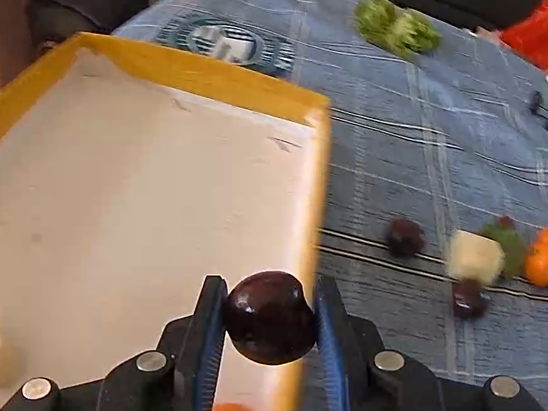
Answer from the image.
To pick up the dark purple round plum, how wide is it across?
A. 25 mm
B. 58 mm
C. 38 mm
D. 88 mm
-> A. 25 mm
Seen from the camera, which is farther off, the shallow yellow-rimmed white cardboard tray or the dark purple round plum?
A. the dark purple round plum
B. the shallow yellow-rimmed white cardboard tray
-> B. the shallow yellow-rimmed white cardboard tray
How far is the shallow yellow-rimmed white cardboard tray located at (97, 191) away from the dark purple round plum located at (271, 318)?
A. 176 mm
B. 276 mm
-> A. 176 mm
